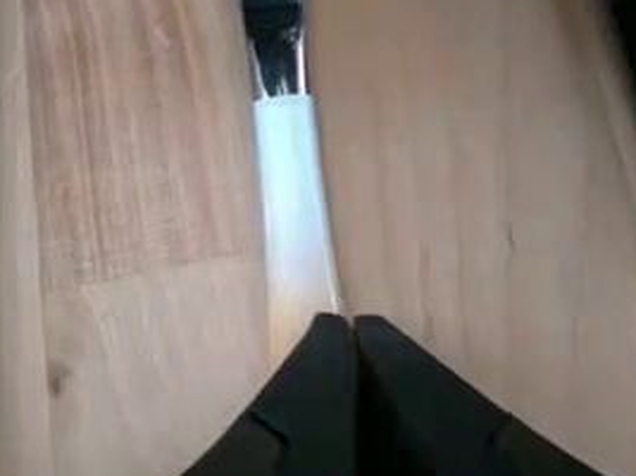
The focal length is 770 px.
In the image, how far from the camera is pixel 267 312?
4.58 inches

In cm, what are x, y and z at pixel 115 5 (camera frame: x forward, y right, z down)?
(12.9, -3.5, -4.0)

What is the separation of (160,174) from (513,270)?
0.184 ft

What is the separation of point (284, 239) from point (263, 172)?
11 millimetres

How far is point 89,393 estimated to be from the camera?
11.4cm

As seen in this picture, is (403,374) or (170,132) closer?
(403,374)

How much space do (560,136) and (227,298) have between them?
0.187 ft

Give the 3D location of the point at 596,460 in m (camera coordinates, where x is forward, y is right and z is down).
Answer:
(0.111, 0.038, 0.031)

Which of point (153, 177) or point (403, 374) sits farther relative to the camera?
point (153, 177)

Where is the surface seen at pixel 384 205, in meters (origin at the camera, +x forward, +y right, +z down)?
(0.120, 0.010, -0.005)

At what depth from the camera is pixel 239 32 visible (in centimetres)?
12.7

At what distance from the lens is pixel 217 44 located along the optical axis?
0.127m

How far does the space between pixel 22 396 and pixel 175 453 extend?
2.6cm

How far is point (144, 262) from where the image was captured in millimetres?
119

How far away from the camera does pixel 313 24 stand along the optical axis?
0.417ft

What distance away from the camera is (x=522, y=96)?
12.3 centimetres

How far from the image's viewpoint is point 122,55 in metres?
0.127

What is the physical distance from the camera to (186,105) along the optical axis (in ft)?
0.409

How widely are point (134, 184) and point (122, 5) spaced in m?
0.033

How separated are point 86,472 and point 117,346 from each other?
1.9 cm
